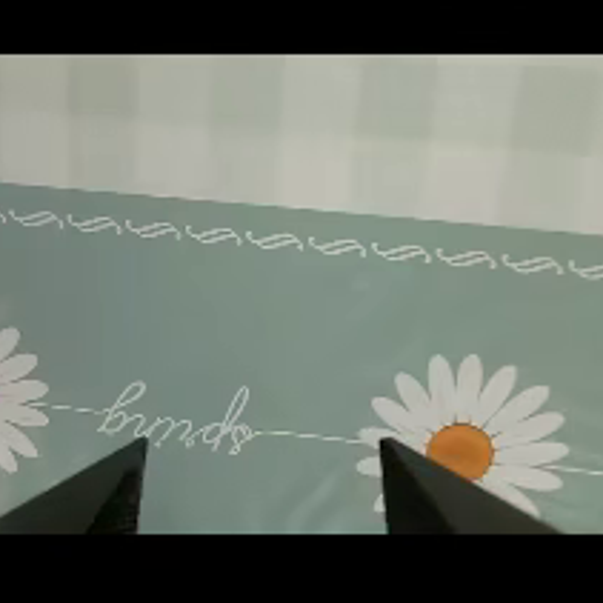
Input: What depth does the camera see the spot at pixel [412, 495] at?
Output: 0.167m
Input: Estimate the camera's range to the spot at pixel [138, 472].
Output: 0.179m
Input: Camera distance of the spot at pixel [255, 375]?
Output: 0.395m
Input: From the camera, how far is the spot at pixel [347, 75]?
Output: 0.354m
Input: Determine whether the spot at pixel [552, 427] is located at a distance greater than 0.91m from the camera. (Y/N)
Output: N
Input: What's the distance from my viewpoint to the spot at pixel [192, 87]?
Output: 0.359m
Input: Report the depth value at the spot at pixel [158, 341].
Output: 0.393m
